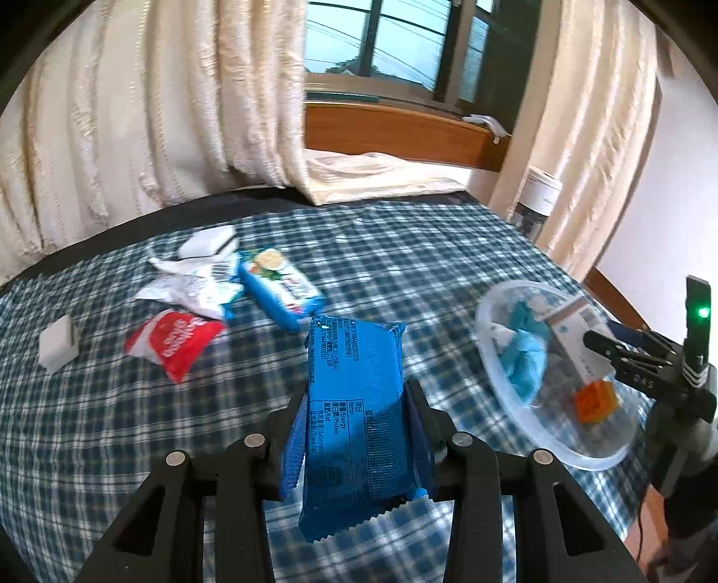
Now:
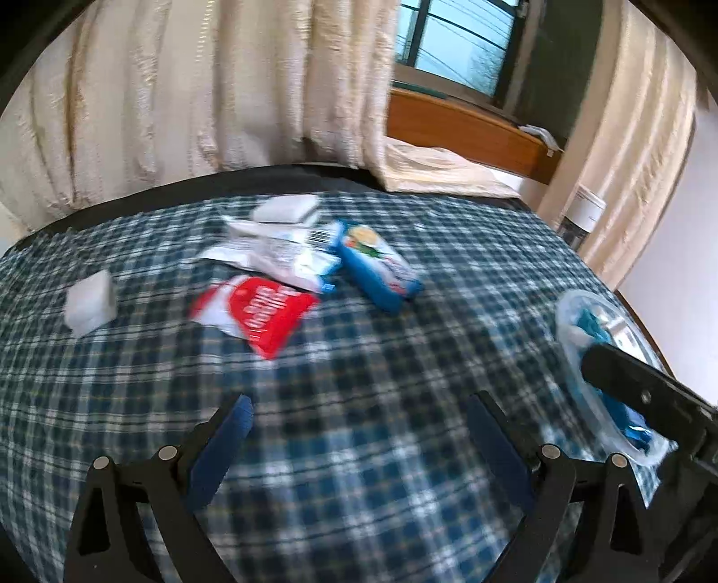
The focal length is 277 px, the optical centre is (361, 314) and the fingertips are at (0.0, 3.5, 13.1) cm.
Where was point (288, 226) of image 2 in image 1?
[204, 260]
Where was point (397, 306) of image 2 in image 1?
[296, 324]
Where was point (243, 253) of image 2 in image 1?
[165, 291]
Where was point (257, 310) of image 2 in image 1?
[172, 341]
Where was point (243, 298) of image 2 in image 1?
[163, 332]
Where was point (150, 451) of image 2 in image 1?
[103, 462]
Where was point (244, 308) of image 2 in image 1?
[163, 340]
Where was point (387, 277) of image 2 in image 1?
[284, 298]
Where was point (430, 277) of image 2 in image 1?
[341, 290]
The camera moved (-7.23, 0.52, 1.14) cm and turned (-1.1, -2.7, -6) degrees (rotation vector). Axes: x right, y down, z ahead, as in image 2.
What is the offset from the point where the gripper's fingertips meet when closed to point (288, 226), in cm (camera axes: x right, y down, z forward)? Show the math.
Match in image 1: (204, 260)
Lens distortion: too large to triangulate
Estimated depth ≈ 20.7 cm
Right of the camera ≈ -5.8 cm
Down from the camera ≈ -7.0 cm
From the fingertips = (right, down, depth) - fingertips = (-5.8, -7.0, 20.7) - (0.0, 3.5, 13.1) = (-5.8, -10.5, 7.6) cm
Between the fingers? no
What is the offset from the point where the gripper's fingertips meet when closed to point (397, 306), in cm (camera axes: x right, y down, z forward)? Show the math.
Match in image 1: (296, 324)
Lens distortion: small
With the camera's turn undone = (296, 324) rotated by (1.1, 2.7, 6) degrees = (309, 313)
Parallax in x = 309 - 397 = -88 px
Pixels from centre = 309 - 361 = -52 px
Depth = (focal length × move right - pixels from centre × move ahead) / parallax = (277 × (-7.23) - (-52) × 1.14) / (-88) = (-2002.71 - (-59.28)) / (-88) = -1943.43 / (-88) = 22.1 cm
Right of the camera = (x - centre x) × depth / focal length = (397 - 361) × 22.1 / 277 = 2.9 cm
Down from the camera = (y - centre y) × depth / focal length = (306 - 314) × 22.1 / 277 = -0.6 cm
From the fingertips = (right, down, depth) - fingertips = (2.9, -0.6, 22.1) - (0.0, 3.5, 13.1) = (2.9, -4.1, 9.0) cm
Between the fingers? no
